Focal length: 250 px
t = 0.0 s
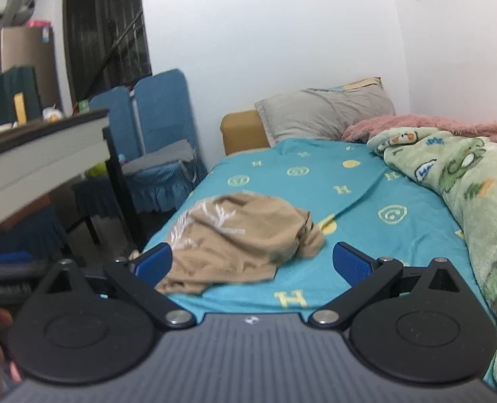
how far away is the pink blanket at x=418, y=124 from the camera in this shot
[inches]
28.4
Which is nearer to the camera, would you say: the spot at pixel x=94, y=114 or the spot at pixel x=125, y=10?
spot at pixel x=94, y=114
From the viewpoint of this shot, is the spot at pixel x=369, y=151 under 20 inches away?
No
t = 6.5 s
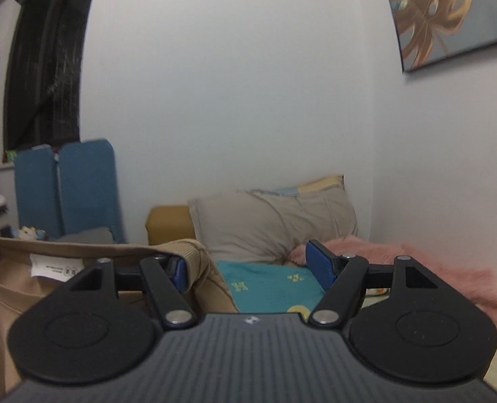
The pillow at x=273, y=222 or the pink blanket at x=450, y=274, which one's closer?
pink blanket
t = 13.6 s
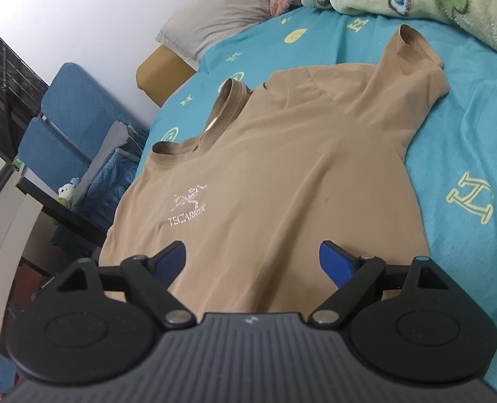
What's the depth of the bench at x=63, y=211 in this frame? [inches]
27.0
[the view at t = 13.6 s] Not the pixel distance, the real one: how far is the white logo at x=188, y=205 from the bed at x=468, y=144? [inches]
12.9
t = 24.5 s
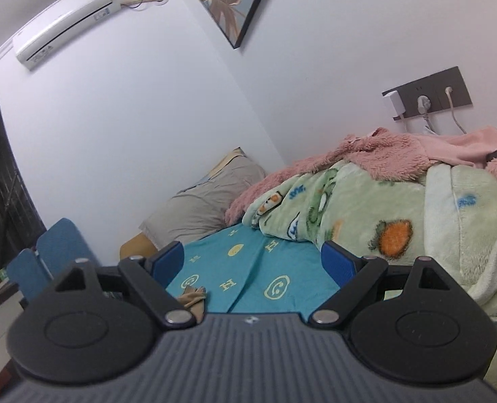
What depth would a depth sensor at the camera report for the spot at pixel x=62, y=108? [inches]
46.5
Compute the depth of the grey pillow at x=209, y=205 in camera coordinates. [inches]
47.7
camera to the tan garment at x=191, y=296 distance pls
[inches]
25.1
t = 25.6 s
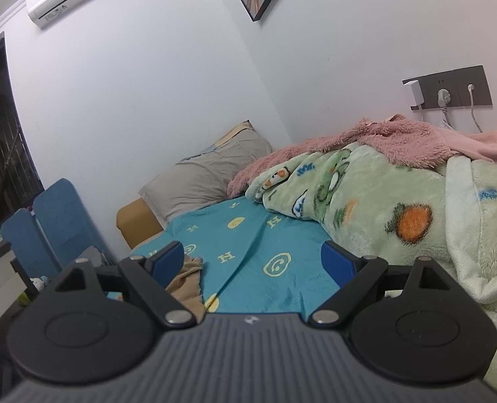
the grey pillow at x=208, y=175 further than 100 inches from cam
No
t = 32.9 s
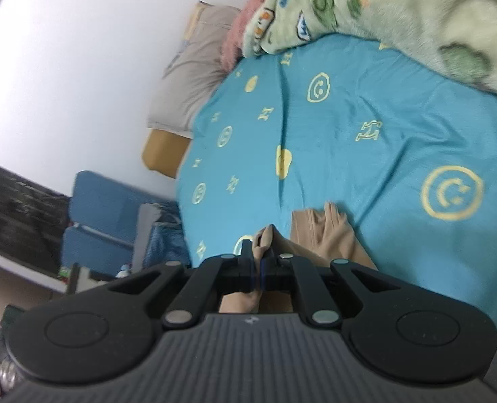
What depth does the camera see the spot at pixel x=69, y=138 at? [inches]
44.6
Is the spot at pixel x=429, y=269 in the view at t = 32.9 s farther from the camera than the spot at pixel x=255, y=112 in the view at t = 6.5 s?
No
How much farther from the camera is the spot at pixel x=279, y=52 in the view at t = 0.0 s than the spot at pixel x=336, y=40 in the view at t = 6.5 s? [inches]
7.4
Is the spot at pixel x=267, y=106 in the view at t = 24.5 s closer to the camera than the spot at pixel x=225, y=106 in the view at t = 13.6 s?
No
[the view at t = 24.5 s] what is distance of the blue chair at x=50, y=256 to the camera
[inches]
47.2
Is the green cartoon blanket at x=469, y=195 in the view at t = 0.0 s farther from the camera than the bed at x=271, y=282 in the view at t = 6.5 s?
No
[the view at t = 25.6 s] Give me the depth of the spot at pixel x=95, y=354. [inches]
1.5
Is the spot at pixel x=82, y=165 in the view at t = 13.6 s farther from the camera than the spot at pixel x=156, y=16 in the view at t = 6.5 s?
Yes
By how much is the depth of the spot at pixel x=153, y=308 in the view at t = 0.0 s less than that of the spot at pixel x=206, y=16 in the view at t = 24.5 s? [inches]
42.5
